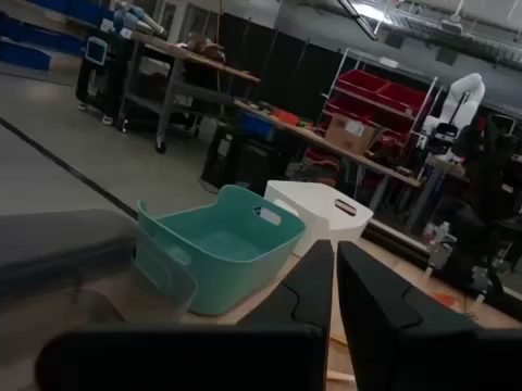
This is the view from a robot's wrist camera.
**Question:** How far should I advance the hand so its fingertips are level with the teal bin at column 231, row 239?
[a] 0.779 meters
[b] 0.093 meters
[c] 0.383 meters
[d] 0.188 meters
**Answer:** [c] 0.383 meters

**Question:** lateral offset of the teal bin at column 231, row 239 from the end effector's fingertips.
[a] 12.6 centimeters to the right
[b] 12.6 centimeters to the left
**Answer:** [b] 12.6 centimeters to the left

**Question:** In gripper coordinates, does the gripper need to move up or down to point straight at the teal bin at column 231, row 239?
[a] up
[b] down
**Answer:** [b] down

